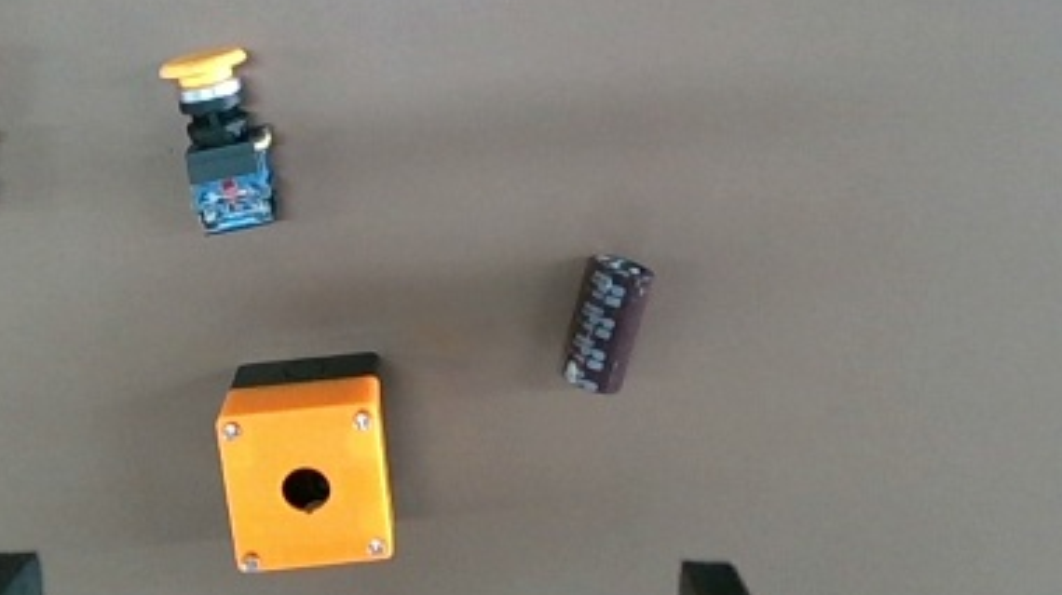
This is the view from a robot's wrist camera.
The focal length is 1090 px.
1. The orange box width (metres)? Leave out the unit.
0.073
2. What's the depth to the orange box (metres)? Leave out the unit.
0.482
